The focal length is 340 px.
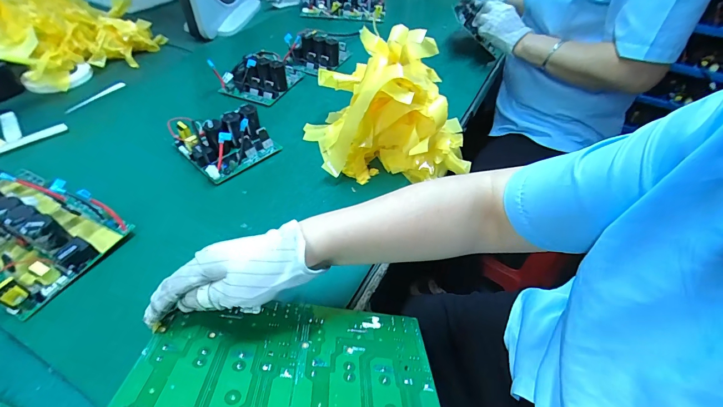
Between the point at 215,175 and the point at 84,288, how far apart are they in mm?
205

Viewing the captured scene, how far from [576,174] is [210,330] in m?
0.331

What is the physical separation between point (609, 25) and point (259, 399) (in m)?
0.807

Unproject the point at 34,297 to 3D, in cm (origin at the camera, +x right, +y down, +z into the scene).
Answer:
(-34.8, 10.0, 36.5)

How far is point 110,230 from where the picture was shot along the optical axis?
434 mm

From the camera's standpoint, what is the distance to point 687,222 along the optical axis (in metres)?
0.196

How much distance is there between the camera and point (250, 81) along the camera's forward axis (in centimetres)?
70.0

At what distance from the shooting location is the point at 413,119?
49.8 centimetres

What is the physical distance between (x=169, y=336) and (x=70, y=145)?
1.593ft

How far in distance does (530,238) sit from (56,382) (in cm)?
46.2

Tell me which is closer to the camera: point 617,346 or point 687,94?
point 617,346

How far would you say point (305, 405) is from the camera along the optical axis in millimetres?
259

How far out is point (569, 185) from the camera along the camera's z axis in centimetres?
26.9

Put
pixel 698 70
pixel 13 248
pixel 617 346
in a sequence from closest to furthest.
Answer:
pixel 617 346
pixel 13 248
pixel 698 70

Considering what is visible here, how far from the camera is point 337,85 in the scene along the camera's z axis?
0.566 metres

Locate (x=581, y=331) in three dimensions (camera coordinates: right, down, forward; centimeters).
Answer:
(16.2, 9.5, 25.3)

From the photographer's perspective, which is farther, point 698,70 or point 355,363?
point 698,70

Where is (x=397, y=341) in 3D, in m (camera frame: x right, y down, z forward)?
(0.035, 0.135, 0.337)

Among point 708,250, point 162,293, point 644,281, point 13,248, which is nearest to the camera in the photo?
point 708,250

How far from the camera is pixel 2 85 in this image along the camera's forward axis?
674 mm

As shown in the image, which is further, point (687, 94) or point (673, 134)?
point (687, 94)

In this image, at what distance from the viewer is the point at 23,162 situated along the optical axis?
0.528 m

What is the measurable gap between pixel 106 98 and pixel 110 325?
516 millimetres
